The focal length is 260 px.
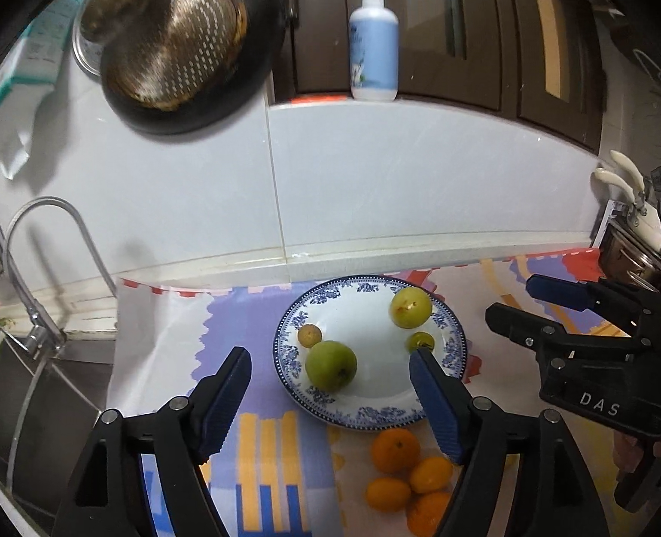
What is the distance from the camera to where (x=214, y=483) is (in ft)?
0.515

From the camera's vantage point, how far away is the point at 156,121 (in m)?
0.208

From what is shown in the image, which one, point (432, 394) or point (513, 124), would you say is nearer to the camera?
point (432, 394)

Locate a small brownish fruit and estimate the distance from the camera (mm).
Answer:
(309, 335), 278 mm

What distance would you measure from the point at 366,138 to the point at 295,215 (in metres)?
0.132

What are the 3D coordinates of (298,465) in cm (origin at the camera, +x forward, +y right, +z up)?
(18.0, -2.8, -16.8)

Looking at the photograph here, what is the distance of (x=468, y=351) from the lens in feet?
0.880

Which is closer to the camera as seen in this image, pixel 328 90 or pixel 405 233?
pixel 328 90

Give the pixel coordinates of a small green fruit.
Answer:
(420, 341)

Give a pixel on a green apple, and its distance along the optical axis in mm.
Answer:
(330, 365), 222 mm

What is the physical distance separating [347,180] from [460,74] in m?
0.264

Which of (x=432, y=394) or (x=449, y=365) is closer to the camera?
(x=432, y=394)

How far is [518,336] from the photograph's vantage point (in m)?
0.111

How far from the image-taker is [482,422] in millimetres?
59

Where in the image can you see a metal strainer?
(178,55)

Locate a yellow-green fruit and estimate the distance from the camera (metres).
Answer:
(411, 307), 0.278 metres

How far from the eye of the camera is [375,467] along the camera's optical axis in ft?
0.574

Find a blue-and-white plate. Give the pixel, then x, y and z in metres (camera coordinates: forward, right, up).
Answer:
(444,334), at (0.281, 0.134, -0.076)

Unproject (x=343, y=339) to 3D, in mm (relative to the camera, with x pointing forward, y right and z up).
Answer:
(295, 15, -81)

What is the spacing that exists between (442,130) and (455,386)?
313 mm

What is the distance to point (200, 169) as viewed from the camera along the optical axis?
0.907 ft

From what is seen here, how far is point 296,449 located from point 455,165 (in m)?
0.381

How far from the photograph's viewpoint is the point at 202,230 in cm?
32.3
